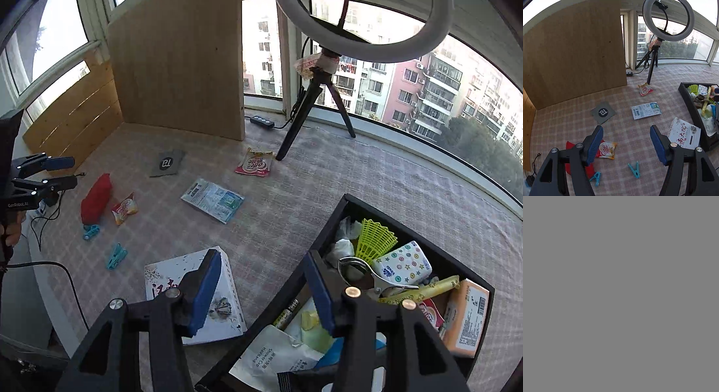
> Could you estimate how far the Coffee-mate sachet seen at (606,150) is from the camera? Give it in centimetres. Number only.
25.2
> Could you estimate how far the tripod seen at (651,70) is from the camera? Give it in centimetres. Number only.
40.1
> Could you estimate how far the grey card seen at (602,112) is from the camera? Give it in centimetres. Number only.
34.4
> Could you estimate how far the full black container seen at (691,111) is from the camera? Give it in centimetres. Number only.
30.0
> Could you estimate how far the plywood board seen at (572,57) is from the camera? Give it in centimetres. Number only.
29.5
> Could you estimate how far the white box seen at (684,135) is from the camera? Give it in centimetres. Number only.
22.1
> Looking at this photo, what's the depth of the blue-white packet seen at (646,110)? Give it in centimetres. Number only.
32.8
